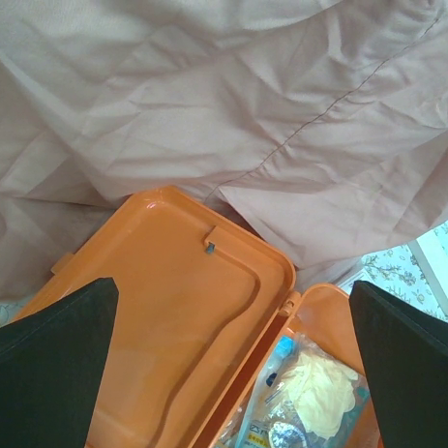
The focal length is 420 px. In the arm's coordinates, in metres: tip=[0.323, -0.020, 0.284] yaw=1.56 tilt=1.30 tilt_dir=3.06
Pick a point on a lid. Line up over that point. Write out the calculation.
Lid: at (203, 280)
Going straight down, the gripper lands at: (176, 358)
Gap right in the image ≈ 0.018 m
Gap up in the image ≈ 0.064 m
Image right, in the arm's axes = (cos(yaw), sin(yaw)) = (cos(1.56), sin(1.56)) = (0.011, 1.000)
Image up, in the arm's axes = (-sin(yaw), cos(yaw)) = (-1.000, 0.011)
Move = gap right × image right + gap up × image up = 0.018 × (0.011, 1.000) + 0.064 × (-1.000, 0.011) = (-0.064, 0.019) m
New position = tip + move = (0.323, -0.020) + (-0.064, 0.019) = (0.259, -0.001) m
Length of the move = √((-0.064)² + 0.019²) = 0.067 m
Lined up before the move (within 0.02 m)? 0.067 ≥ 0.02, so no
